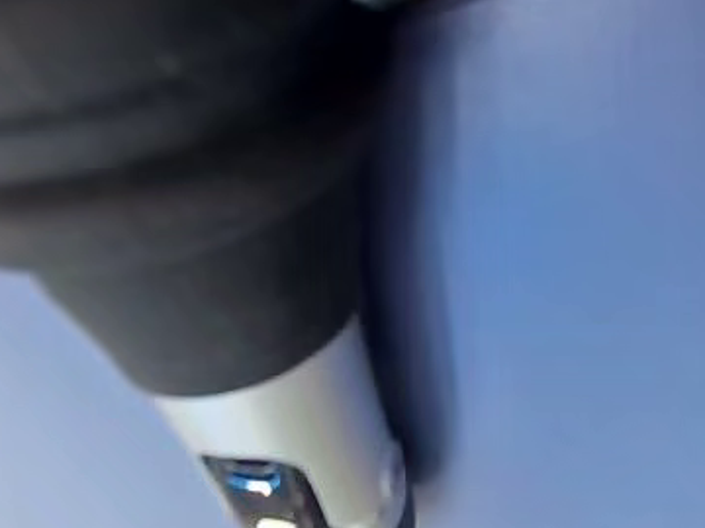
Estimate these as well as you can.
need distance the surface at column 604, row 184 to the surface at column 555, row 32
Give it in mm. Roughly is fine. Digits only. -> 18
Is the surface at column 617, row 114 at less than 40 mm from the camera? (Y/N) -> N
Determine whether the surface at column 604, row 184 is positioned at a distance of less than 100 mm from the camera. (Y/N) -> Y
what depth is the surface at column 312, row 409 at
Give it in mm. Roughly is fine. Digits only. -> 84
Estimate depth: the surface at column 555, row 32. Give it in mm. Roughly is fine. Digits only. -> 62
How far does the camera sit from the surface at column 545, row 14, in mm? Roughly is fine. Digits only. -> 62
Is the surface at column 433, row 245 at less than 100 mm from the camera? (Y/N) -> Y
